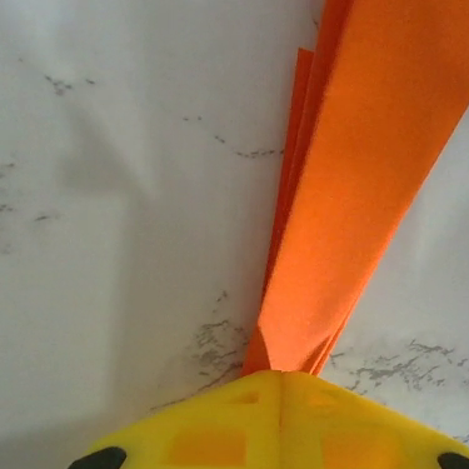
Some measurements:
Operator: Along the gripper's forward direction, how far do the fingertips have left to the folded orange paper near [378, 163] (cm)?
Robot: 2.5
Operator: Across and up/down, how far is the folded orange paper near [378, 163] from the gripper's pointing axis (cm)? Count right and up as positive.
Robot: [1.9, 3.9]
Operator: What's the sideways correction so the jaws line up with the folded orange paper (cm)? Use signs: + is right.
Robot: 1.9
